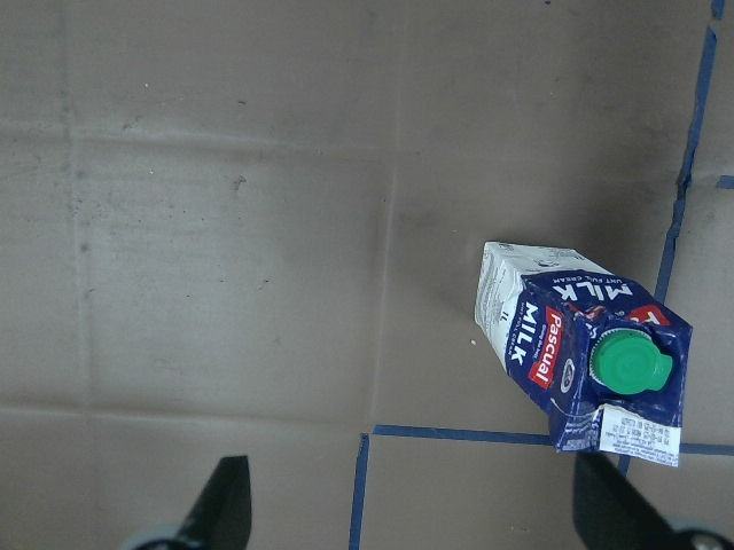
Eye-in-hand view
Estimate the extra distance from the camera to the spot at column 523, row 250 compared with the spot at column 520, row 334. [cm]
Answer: Approximately 8.3 cm.
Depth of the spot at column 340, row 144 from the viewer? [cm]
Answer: Approximately 41.0 cm.
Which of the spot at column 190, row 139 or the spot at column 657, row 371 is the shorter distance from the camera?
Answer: The spot at column 657, row 371.
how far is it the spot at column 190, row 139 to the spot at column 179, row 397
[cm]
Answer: Approximately 21.8 cm.
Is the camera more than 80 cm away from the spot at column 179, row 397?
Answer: No.
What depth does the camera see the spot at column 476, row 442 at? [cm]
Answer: Approximately 47.3 cm.
